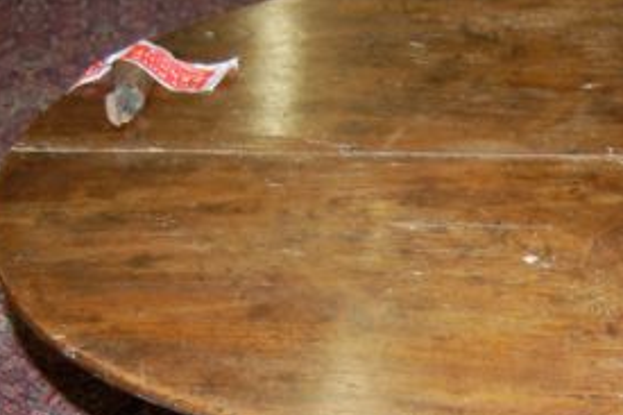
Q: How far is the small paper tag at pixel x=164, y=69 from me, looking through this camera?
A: 6.2ft.
